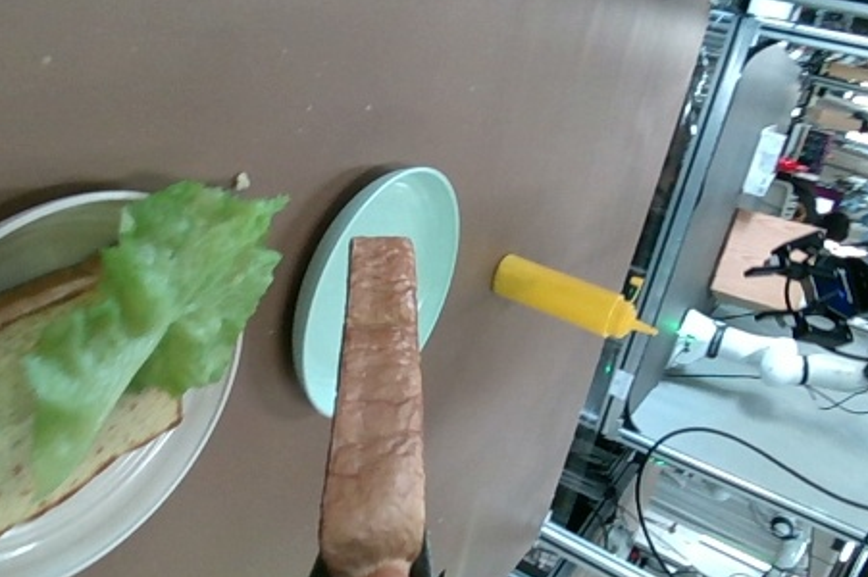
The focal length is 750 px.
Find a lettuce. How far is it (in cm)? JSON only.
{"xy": [191, 266], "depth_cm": 35.3}
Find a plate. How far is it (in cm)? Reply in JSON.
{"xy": [37, 554], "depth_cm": 37.0}
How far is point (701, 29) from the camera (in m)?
1.301
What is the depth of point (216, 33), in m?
0.366
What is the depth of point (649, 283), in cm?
211.4
